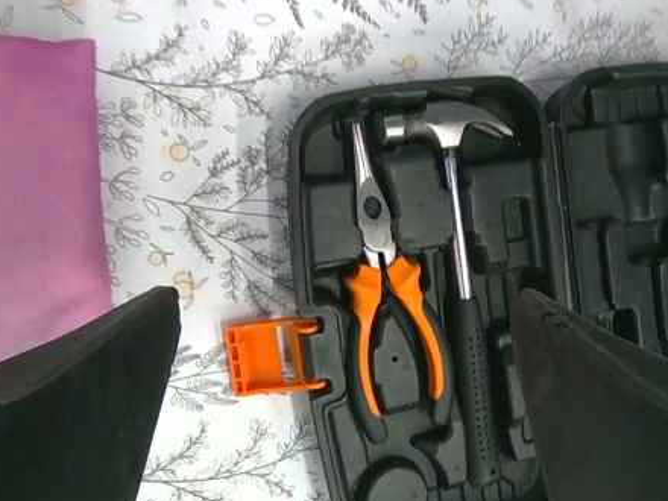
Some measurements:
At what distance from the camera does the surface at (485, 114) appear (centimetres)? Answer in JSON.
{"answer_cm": 30.9}
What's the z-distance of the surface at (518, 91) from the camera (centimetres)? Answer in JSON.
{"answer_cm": 30.7}
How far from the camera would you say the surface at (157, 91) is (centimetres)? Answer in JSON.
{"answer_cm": 29.4}
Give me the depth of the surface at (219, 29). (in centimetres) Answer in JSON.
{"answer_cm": 30.0}
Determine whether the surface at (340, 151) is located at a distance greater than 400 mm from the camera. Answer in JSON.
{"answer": false}
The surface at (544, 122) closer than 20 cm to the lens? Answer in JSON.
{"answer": false}
